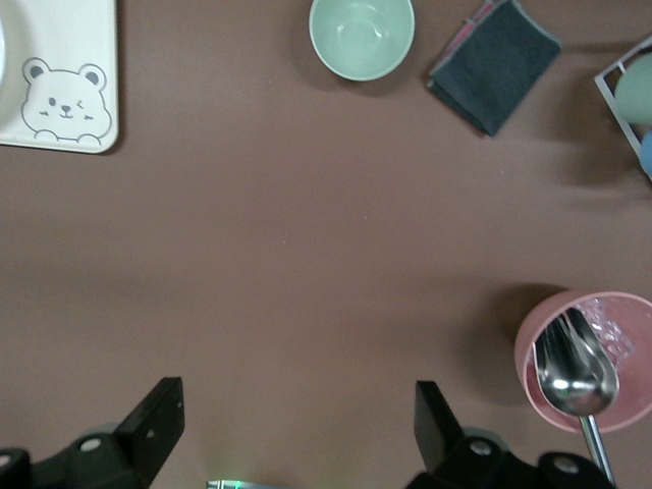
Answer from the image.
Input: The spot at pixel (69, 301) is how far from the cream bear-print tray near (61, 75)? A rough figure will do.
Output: 31 cm
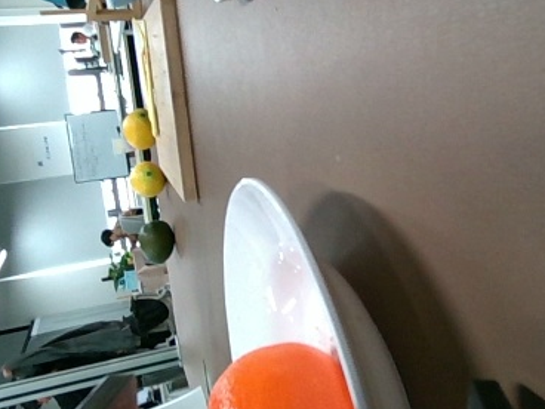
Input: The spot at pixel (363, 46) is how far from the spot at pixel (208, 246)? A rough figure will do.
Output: 48 cm
